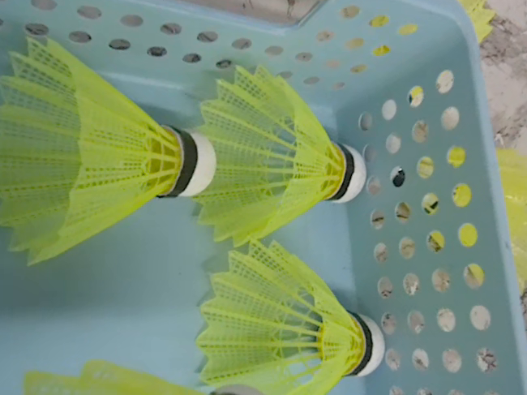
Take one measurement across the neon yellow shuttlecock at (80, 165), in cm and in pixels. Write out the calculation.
True span ≈ 5.9 cm
Endpoints: (27, 251), (124, 96)
Span in the image = sqrt((124 - 27)^2 + (251 - 96)^2) = 183 px
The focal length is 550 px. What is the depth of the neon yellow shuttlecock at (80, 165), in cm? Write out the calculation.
Distance = focal length * true span / span in the image = 550 * 5.9 / 183 = 17.7 cm
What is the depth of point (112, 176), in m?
0.18
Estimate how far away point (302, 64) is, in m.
0.23
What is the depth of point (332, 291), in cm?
25.4
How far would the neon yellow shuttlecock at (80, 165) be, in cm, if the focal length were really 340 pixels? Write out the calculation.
Distance = focal length * true span / span in the image = 340 * 5.9 / 183 = 11.0 cm
